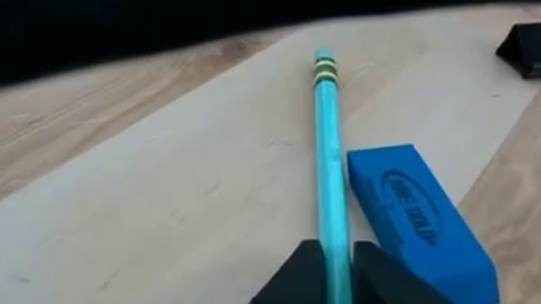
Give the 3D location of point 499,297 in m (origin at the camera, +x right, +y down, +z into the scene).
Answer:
(0.046, 0.029, 0.093)

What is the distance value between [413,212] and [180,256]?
5.0cm

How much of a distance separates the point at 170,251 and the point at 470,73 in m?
0.11

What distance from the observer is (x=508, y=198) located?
114 millimetres

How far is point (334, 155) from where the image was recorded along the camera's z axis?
0.12m

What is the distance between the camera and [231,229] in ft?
0.34

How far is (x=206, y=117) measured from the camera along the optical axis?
5.10 inches

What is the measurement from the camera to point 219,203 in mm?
109

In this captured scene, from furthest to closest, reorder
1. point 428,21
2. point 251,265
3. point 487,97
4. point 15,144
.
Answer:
1. point 428,21
2. point 487,97
3. point 15,144
4. point 251,265

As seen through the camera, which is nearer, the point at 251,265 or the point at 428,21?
the point at 251,265

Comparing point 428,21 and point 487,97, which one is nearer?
point 487,97

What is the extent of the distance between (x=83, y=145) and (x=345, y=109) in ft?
0.22

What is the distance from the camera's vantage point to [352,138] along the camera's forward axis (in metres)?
0.13

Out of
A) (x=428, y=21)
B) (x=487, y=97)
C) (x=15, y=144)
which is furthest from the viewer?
(x=428, y=21)

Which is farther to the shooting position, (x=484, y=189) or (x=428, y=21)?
(x=428, y=21)

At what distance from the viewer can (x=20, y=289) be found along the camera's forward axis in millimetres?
91

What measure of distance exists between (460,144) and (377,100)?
0.086 feet

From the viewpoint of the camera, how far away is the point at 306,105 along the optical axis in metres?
0.14

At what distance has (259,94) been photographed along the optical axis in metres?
0.14

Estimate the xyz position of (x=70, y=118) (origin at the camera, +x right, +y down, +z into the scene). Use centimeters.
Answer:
(-5.0, -0.8, 12.6)

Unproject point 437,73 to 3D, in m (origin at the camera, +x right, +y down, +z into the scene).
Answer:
(0.052, -0.024, 0.151)

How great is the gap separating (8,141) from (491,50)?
0.15 metres

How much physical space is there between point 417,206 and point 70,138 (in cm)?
8.4
